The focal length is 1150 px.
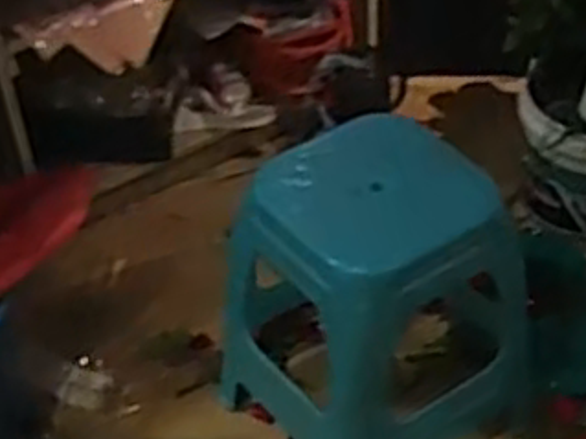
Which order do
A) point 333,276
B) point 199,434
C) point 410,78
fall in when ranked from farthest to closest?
point 410,78 → point 199,434 → point 333,276

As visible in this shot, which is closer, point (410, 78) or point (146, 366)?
point (146, 366)

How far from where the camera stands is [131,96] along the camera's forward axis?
192.7cm

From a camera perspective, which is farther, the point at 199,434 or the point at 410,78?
the point at 410,78

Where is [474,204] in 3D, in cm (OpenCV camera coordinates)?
(23.0, -1.8, 145.3)

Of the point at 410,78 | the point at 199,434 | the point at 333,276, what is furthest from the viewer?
the point at 410,78

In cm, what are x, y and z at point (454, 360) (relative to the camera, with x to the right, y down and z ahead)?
(25.3, 22.1, 178.6)

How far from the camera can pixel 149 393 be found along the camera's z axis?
1.718m

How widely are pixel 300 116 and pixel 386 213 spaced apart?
2.330ft

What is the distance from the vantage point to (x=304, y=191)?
1413 millimetres

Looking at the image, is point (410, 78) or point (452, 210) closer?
point (452, 210)

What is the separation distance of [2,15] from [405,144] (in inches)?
25.97

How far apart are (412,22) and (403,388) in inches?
29.21

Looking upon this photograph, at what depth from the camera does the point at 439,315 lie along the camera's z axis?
5.882ft

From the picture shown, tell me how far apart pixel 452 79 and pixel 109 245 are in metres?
0.721

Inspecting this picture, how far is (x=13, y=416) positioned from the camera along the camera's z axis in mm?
1730

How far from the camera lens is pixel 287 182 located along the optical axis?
4.699 ft

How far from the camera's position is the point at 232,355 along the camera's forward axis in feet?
5.434

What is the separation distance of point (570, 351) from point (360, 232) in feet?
1.613

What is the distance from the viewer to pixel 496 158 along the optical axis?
2235 millimetres

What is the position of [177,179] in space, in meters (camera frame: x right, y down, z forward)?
(-0.203, -0.069, 2.075)

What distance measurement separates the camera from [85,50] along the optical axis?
184.9 cm

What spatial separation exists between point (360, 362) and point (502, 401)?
230 mm
